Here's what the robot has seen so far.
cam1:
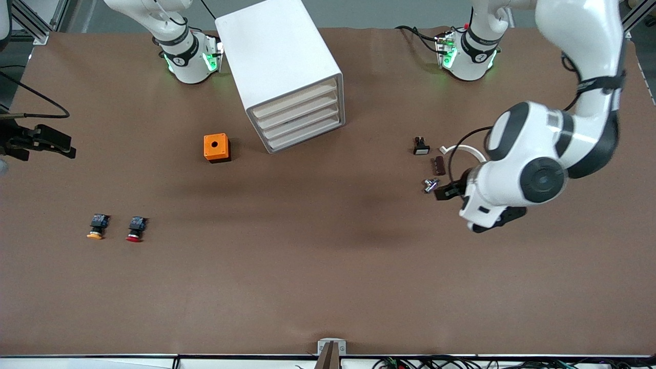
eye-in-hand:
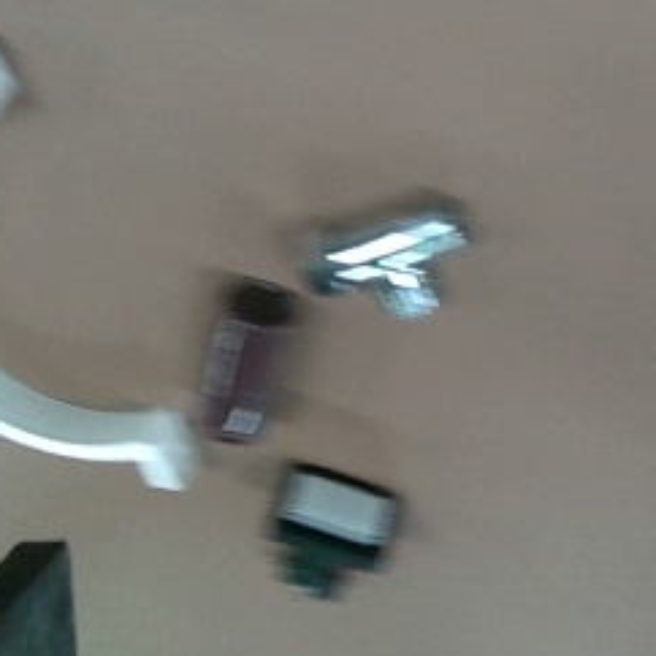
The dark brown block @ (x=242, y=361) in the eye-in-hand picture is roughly 3.0cm across.
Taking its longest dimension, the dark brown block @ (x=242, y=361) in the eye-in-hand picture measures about 6.4cm.
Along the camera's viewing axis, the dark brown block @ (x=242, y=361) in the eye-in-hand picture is 39.9cm out.
